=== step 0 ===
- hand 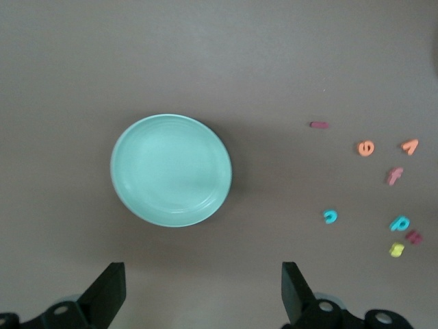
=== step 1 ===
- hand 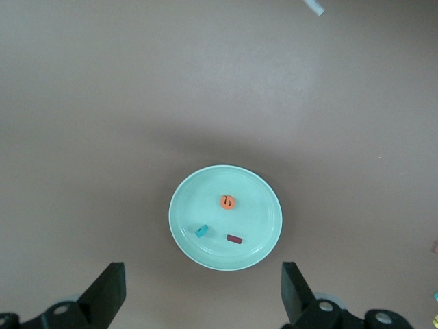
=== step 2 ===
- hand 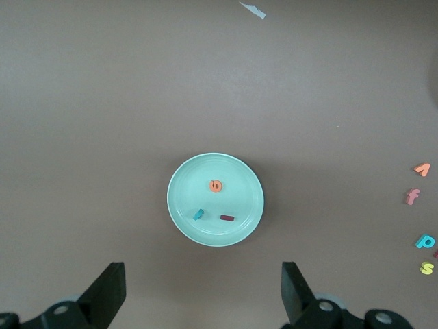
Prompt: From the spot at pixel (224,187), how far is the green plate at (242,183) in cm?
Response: About 3.8 centimetres.

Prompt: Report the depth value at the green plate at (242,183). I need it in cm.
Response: About 54.0 centimetres.

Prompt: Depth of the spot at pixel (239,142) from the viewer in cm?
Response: About 53.1 centimetres.

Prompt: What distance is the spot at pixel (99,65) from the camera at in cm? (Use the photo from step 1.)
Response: About 43.5 centimetres.

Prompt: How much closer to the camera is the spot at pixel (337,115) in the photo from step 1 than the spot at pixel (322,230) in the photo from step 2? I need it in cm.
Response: 12.3 centimetres.

